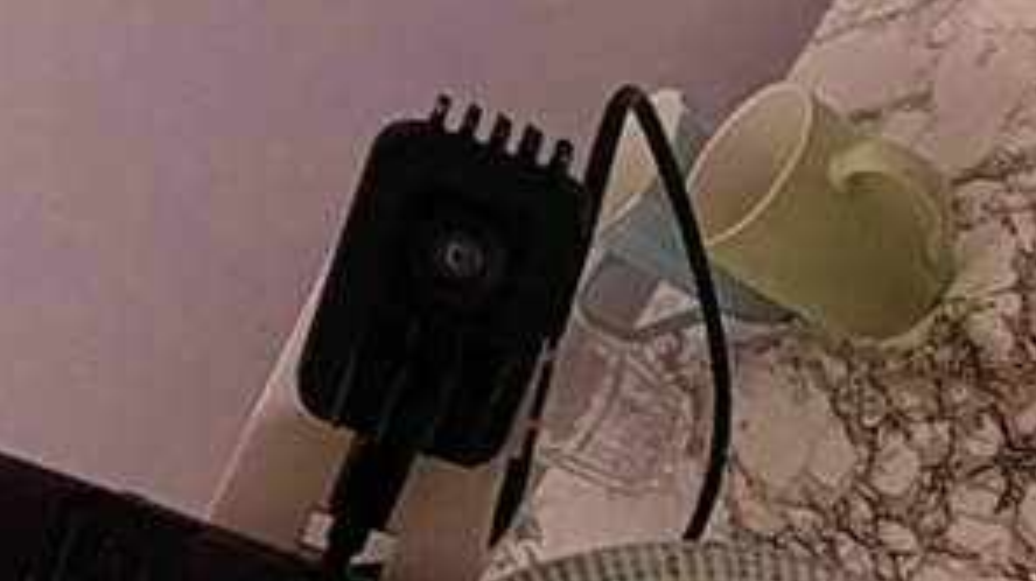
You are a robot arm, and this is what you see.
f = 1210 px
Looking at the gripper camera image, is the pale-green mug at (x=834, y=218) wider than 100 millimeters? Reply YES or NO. NO.
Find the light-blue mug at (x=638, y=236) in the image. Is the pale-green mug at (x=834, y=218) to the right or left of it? Right.
